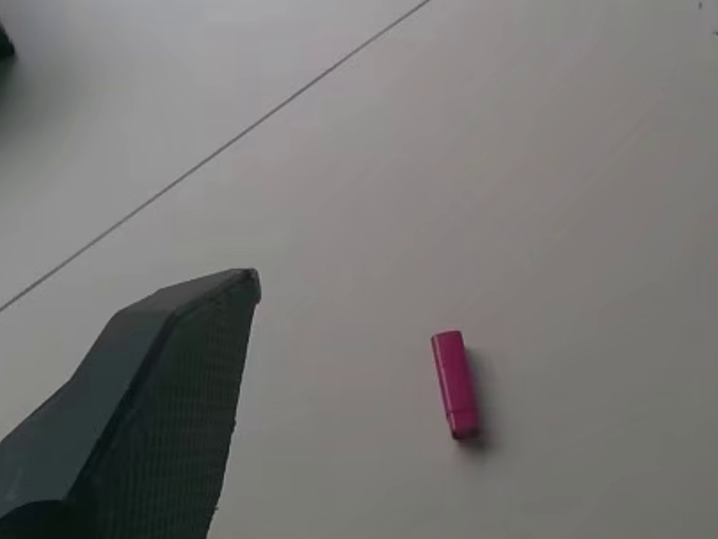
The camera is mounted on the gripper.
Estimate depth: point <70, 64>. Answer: Roughly 321 millimeters
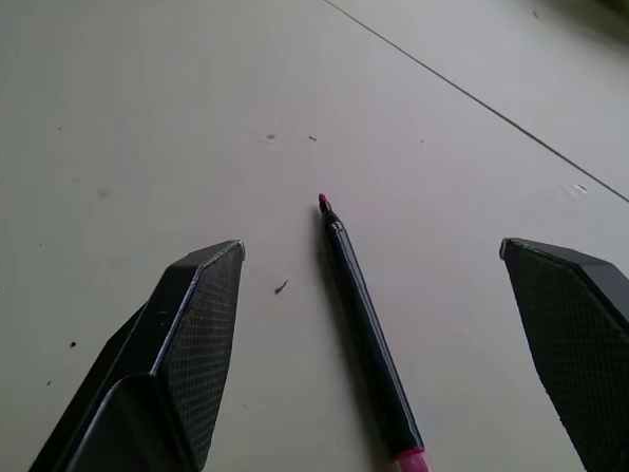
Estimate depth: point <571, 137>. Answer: Roughly 239 millimeters
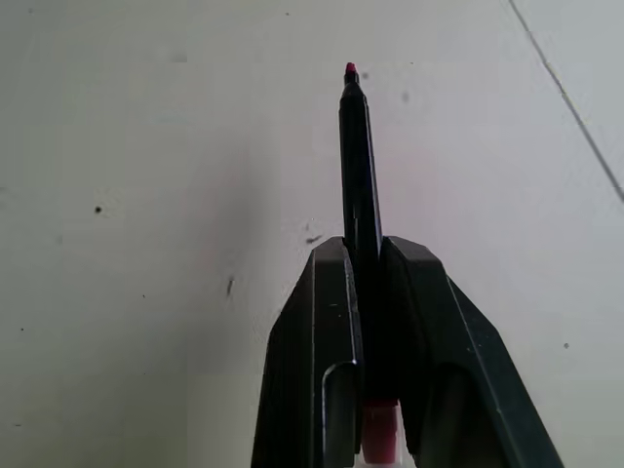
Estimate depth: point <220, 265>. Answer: Roughly 118 millimeters
